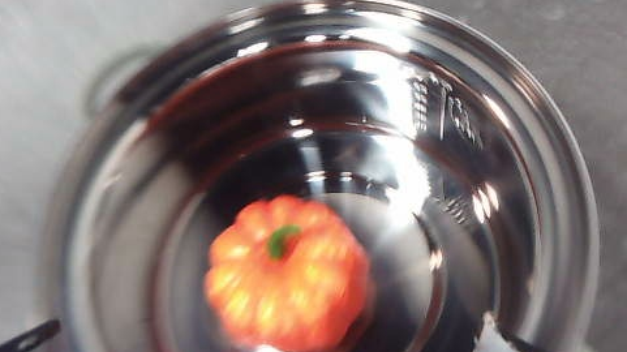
Check whether the pumpkin measures more than 0.2 m from side to side. (Y/N)
N

For this image, determine the depth of the pumpkin.
It's about 0.268 m away.

